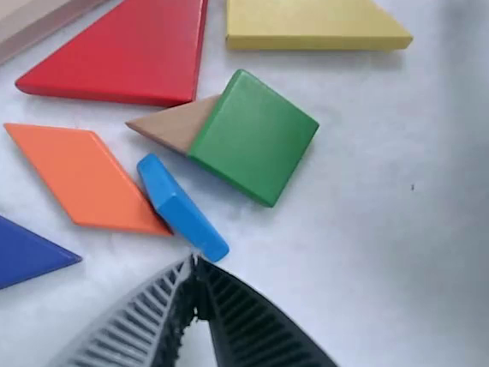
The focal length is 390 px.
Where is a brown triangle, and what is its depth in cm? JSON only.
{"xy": [174, 125], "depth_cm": 14.0}
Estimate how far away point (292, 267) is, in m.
0.14
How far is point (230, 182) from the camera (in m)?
0.13
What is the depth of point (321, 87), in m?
0.15
